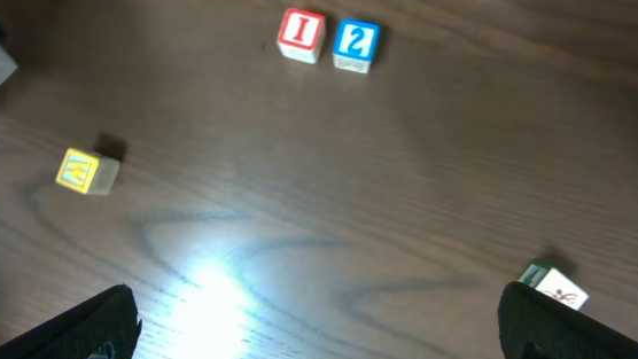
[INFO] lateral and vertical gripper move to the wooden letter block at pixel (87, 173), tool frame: 18.3cm to the left / 5.0cm down.
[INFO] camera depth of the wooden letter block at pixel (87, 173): 29.9cm.
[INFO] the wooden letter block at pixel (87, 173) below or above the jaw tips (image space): Above.
